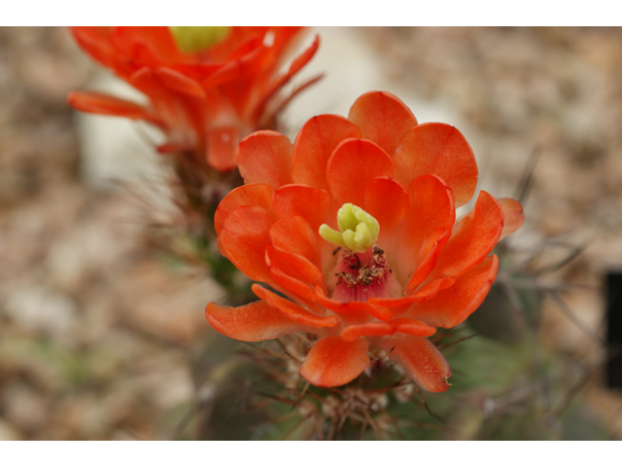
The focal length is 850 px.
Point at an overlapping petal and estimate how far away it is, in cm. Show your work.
Position in the image: (253, 322)
Endpoints: (205, 315), (316, 328)
Apparent size = √((316 - 205)² + (328 - 315)²) = 112 px
True size ≈ 1.7 cm
Distance = focal length × true size / apparent size = 850 × 1.7 / 112 = 12.9 cm
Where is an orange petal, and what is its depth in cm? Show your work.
Position in the image: (424, 228)
Endpoints: (408, 293), (436, 177)
Apparent size = √((436 - 408)² + (293 - 177)²) = 119 px
True size ≈ 1.8 cm
Distance = focal length × true size / apparent size = 850 × 1.8 / 119 = 12.9 cm
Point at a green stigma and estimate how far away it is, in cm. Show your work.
Position in the image: (197, 37)
Endpoints: (173, 38), (228, 34)
Apparent size = √((228 - 173)² + (38 - 34)²) = 55 px
True size ≈ 1.1 cm
Distance = focal length × true size / apparent size = 850 × 1.1 / 55 = 17.0 cm
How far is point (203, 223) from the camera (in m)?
0.18
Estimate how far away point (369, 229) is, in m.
0.13
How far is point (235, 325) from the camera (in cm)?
12.7
